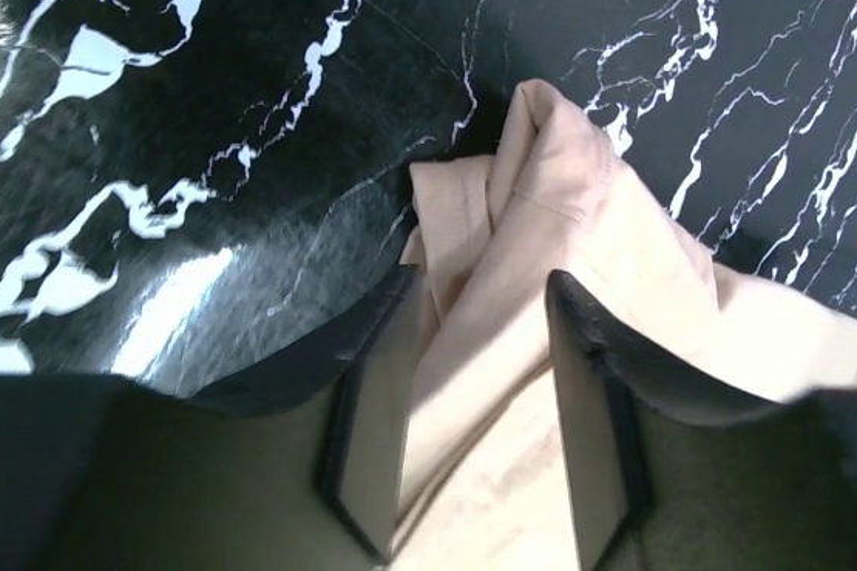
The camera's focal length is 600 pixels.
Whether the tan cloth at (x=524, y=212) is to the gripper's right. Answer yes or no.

yes

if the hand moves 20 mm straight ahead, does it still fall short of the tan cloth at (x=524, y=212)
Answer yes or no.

yes

